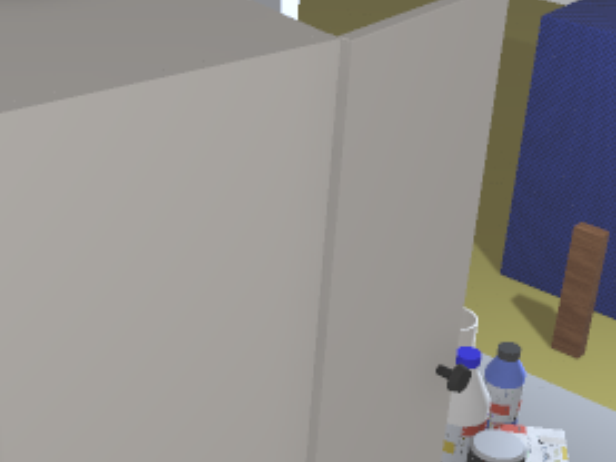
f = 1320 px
**How far away from the viewer does the bottle located at column 505, row 385 sit? Tell me briefly.**
175.1 cm or so.

**Roughly how far is the bottle located at column 505, row 385 from the spot at pixel column 474, row 449 in the actual scene? Answer in a sentence.**
It comes to 22.4 cm.

**farther from camera: the spot at pixel column 568, row 460 than the spot at pixel column 185, row 429? Reply YES or NO.**
YES

**How far is the spot at pixel column 401, row 405 located from the spot at pixel column 568, row 460? Tell me briefly.**
Approximately 56.0 cm.

